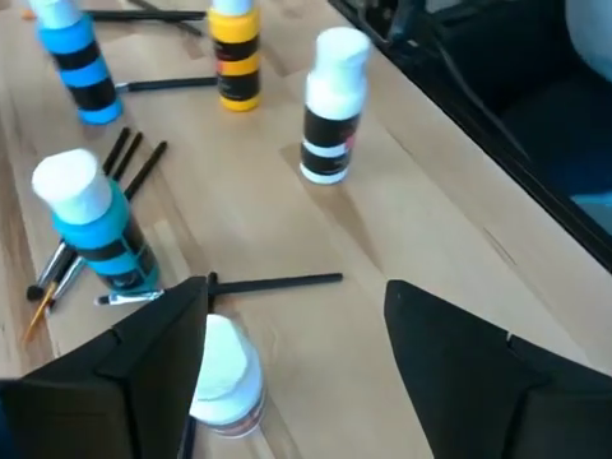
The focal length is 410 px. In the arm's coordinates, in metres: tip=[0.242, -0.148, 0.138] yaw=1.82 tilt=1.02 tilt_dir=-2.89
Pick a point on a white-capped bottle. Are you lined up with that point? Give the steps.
White-capped bottle: at (223, 384)
Spot straight below the gripper: (285, 423)
Error right in the picture ≈ -0.022 m
Error up in the picture ≈ -0.012 m, ignoring height (the point only appears above the landing spot because of the viewpoint)
Picture right, in the arm's axes = (cos(yaw), sin(yaw)) = (cos(1.82), sin(1.82)) = (-0.247, 0.969)
Picture up, in the arm's axes = (-sin(yaw), cos(yaw)) = (-0.969, -0.247)
Move = error right × picture right + error up × picture up = -0.022 × (-0.247, 0.969) + (-0.012) × (-0.969, -0.247) = (0.017, -0.018) m
Goal = tip + move = (0.242, -0.148) + (0.017, -0.018) = (0.259, -0.166) m
Length of the move = √(0.017² + (-0.018)²) = 0.025 m
Lined up (within 0.02 m)? 0.025 ≥ 0.02, so no
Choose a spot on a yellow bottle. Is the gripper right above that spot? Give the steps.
Yellow bottle: at (235, 55)
Spot straight below the gripper: (285, 423)
Error right in the picture ≈ -0.028 m
Error up in the picture ≈ 0.214 m
Picture right, in the arm's axes = (cos(yaw), sin(yaw)) = (cos(1.82), sin(1.82)) = (-0.247, 0.969)
Picture up, in the arm's axes = (-sin(yaw), cos(yaw)) = (-0.969, -0.247)
Move = error right × picture right + error up × picture up = -0.028 × (-0.247, 0.969) + 0.214 × (-0.969, -0.247) = (-0.200, -0.080) m
Goal = tip + move = (0.242, -0.148) + (-0.200, -0.080) = (0.042, -0.228) m
Length of the move = √((-0.200)² + (-0.080)²) = 0.215 m
Lined up (within 0.02 m)? 0.215 ≥ 0.02, so no
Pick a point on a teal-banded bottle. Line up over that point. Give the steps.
Teal-banded bottle: at (94, 217)
Spot straight below the gripper: (285, 423)
Error right in the picture ≈ -0.084 m
Error up in the picture ≈ 0.065 m
Picture right, in the arm's axes = (cos(yaw), sin(yaw)) = (cos(1.82), sin(1.82)) = (-0.247, 0.969)
Picture up, in the arm's axes = (-sin(yaw), cos(yaw)) = (-0.969, -0.247)
Move = error right × picture right + error up × picture up = -0.084 × (-0.247, 0.969) + 0.065 × (-0.969, -0.247) = (-0.042, -0.097) m
Goal = tip + move = (0.242, -0.148) + (-0.042, -0.097) = (0.200, -0.245) m
Length of the move = √((-0.042)² + (-0.097)²) = 0.106 m
Lined up before the move (within 0.02 m)? 0.106 ≥ 0.02, so no
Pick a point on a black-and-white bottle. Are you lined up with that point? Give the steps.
Black-and-white bottle: at (332, 107)
Spot straight below the gripper: (285, 423)
Error right in the picture ≈ 0.028 m
Error up in the picture ≈ 0.140 m
Picture right, in the arm's axes = (cos(yaw), sin(yaw)) = (cos(1.82), sin(1.82)) = (-0.247, 0.969)
Picture up, in the arm's axes = (-sin(yaw), cos(yaw)) = (-0.969, -0.247)
Move = error right × picture right + error up × picture up = 0.028 × (-0.247, 0.969) + 0.140 × (-0.969, -0.247) = (-0.143, -0.007) m
Goal = tip + move = (0.242, -0.148) + (-0.143, -0.007) = (0.099, -0.155) m
Length of the move = √((-0.143)² + (-0.007)²) = 0.143 m
Lined up (within 0.02 m)? 0.143 ≥ 0.02, so no
